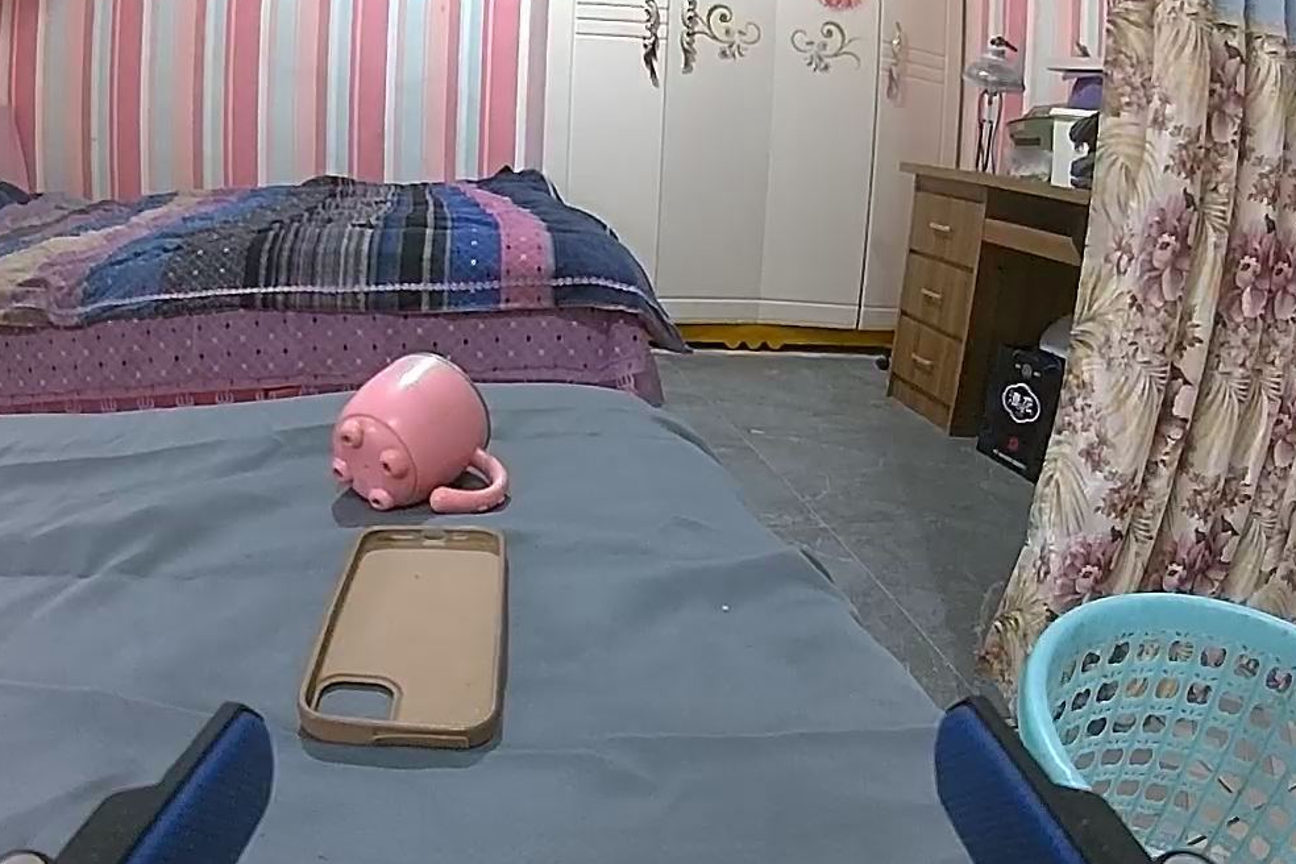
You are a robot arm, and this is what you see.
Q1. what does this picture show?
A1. a gripper's view of a pink mug on its side and a tan phone case on a grey-blue cloth, with a bedroom behind them.

Q2. Compute the norm of the vector from the tan phone case at <410, 634> to the tipped pink pig mug at <414, 430>. (Unit: centimeters) Return JSON.
A2. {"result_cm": 13.8}

Q3. From where this photo was taken, how far away is the tipped pink pig mug at <414, 430> (centimeters)? Return JSON.
A3. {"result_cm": 43.4}

Q4. narrower than 6 cm, the tipped pink pig mug at <414, 430>? Return JSON.
A4. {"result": false}

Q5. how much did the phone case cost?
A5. can't tell from the photo

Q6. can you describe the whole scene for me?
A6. it's a bedroom with striped wallpaper, a bed with a patchwork-style cover, a white wardrobe and a wooden desk by a floral curtain. up front, a pink mug lies on its side and a tan phone case sits on a grey-blue cloth surface. a light blue plastic basket is at the lower right, and two blue gripper fingers poke in at the bottom.

